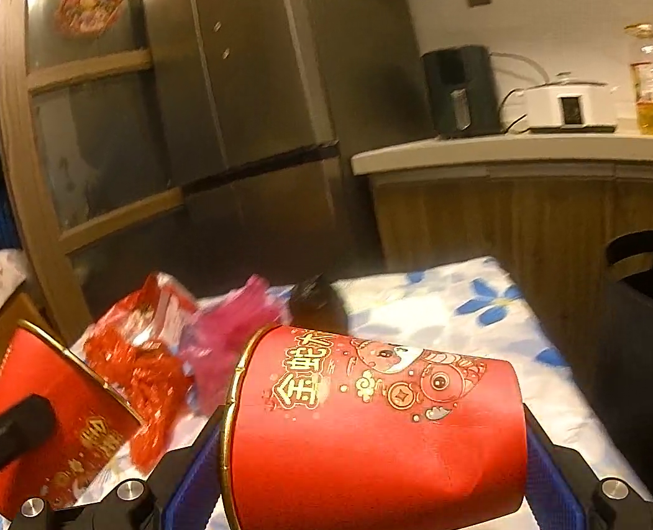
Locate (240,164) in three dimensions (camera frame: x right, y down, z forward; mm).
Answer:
(-258, -299, 1096)

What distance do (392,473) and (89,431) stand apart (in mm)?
142

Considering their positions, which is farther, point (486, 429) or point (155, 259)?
point (155, 259)

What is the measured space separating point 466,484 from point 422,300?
0.387 m

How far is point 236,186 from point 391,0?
2.819ft

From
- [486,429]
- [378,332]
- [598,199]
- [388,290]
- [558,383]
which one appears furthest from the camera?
[598,199]

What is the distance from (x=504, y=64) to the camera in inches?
43.62

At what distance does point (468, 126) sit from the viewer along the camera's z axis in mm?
1032

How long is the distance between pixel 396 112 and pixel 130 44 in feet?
3.633

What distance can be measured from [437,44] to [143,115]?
1.143 m

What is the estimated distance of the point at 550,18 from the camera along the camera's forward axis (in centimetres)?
94.4

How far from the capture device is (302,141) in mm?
924

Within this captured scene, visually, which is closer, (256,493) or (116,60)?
(256,493)

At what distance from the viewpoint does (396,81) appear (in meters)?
1.162

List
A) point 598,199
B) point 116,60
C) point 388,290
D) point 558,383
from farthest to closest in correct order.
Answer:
point 116,60, point 598,199, point 388,290, point 558,383

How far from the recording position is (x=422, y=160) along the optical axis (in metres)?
0.875

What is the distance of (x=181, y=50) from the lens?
1.080 m

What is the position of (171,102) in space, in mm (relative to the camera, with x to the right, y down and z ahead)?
(-559, -589, 1210)

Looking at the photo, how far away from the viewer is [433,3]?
1175 mm

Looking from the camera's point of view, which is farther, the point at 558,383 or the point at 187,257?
the point at 187,257

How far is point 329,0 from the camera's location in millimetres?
890

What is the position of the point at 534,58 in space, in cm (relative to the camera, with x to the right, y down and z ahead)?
(67.4, -73.8, 103.8)

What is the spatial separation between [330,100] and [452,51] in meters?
0.458
